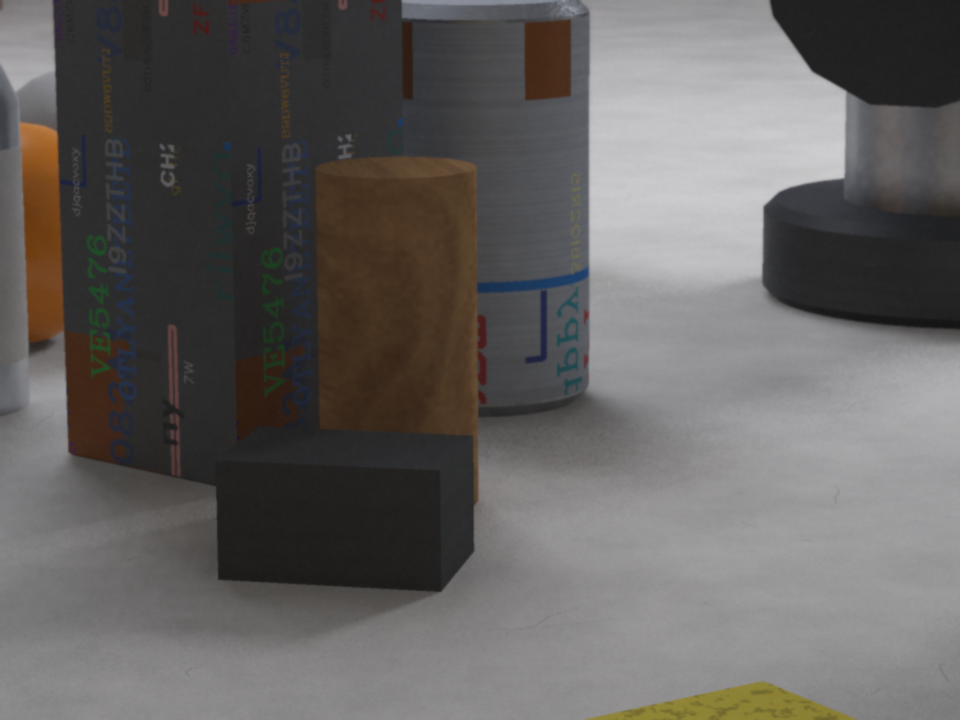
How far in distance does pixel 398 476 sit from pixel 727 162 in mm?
758

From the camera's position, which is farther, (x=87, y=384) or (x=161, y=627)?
(x=87, y=384)

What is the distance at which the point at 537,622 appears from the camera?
665 mm

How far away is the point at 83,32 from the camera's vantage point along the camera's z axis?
2.614 ft

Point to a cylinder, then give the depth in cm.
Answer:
[398, 296], 74.4 cm

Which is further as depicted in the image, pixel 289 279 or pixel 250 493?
pixel 289 279

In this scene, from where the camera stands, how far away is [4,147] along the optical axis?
2.845 ft

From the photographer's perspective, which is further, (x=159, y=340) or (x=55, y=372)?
(x=55, y=372)

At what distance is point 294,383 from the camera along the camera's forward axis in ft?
2.61

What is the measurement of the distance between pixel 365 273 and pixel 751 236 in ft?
1.57

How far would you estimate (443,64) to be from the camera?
850 mm

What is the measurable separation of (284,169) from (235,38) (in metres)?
0.04

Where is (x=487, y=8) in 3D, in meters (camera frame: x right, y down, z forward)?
(0.002, -0.101, 0.848)

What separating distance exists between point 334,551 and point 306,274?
0.12 meters

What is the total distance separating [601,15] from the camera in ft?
7.35

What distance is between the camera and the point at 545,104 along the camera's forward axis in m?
0.86

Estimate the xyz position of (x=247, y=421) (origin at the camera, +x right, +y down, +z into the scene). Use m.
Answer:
(-0.062, 0.016, 0.784)

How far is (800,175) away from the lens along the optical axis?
137.6 centimetres
